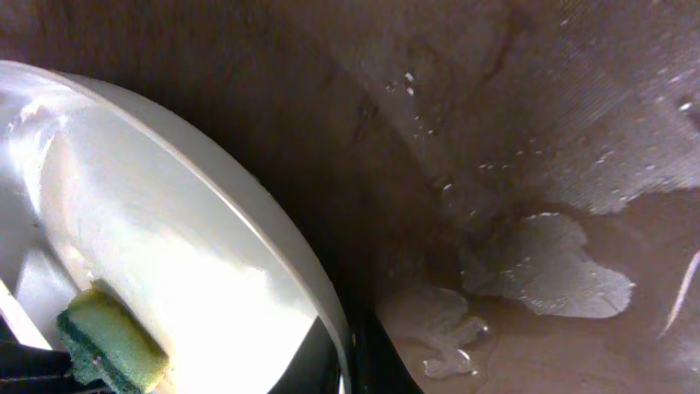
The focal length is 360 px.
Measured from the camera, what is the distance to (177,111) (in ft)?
0.328

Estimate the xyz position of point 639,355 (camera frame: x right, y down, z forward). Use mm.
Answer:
(56, 30, 67)

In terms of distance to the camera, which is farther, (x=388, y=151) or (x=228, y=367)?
(x=228, y=367)

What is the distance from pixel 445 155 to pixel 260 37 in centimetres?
4.8

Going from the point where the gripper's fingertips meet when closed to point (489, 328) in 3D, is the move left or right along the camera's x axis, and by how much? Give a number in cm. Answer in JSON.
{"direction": "right", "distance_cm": 3.3}

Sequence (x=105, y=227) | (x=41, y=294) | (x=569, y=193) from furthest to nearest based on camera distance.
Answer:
(x=41, y=294) → (x=105, y=227) → (x=569, y=193)

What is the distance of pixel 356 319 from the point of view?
0.099 metres

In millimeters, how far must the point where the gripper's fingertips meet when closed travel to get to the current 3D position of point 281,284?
23

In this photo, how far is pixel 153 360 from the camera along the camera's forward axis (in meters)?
0.158

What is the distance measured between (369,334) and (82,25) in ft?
0.386

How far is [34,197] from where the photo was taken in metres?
0.154

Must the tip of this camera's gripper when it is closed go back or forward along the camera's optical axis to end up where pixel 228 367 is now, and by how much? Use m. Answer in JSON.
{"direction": "forward", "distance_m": 0.046}

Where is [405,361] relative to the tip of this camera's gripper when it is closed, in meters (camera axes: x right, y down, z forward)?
(0.016, 0.011, 0.003)

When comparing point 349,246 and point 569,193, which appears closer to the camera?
point 569,193

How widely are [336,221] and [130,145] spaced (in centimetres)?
7.0

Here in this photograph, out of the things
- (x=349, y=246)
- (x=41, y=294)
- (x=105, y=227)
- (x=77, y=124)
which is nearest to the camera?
(x=349, y=246)

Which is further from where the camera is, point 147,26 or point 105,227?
point 105,227

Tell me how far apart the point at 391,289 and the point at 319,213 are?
2.6cm

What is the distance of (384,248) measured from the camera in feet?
0.280

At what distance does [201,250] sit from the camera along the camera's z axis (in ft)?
0.378

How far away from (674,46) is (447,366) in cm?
8.1

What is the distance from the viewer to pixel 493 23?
0.192ft

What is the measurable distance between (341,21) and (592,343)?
82mm

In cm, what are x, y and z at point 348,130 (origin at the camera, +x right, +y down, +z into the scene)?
(0.0, -1.4, 7.9)

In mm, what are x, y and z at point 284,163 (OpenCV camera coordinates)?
(-16, -8, 89)

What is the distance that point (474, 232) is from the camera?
73 mm

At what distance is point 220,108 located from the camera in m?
0.092
